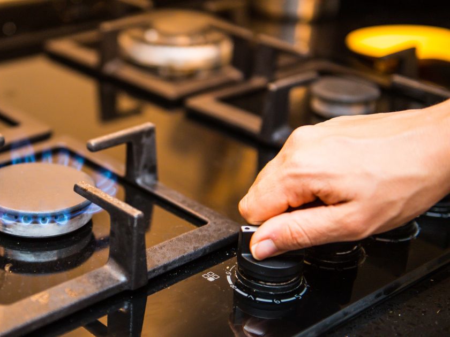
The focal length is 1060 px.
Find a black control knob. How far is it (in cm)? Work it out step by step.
Pixel: (268, 267)
Opposite edges: (238, 253), (302, 284)
Size in pixels = sqrt((302 - 238)^2 + (284 - 253)^2) = 71 px
Real size: about 4.1 cm
Distance = focal length * real size / size in pixels = 1060 * 4.1 / 71 = 61.2 cm
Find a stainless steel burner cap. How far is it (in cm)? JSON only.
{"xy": [35, 199], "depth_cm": 63.8}
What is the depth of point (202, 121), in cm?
84.9
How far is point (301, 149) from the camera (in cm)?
60.9
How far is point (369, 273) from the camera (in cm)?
62.8
